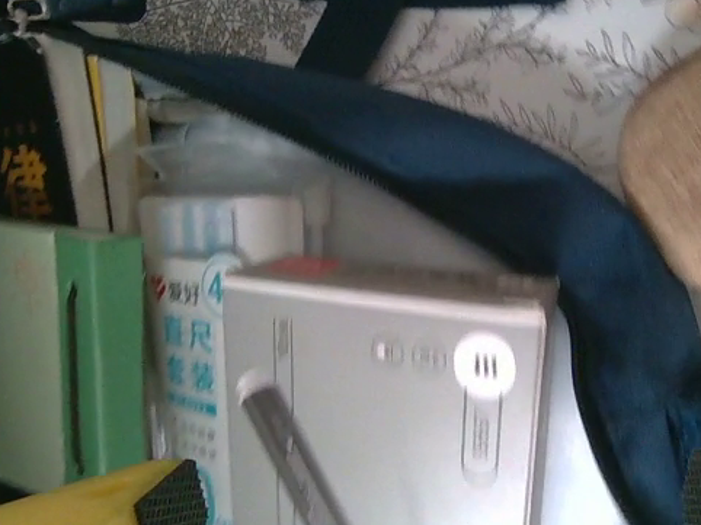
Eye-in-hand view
(1) If the gripper closed right now aiming at the light-blue pack seen at (192, 339), on which side of the light-blue pack seen at (192, 339), from the camera's view, would the gripper close, left or right?
Solution: right
(2) If I add a logo on one half, which half keeps it off the light-blue pack seen at (192, 339), right or left?
Solution: right
(3) Would pulling the pale green box seen at (39, 355) to the left bring it closer to the centre of the photo?
Solution: no
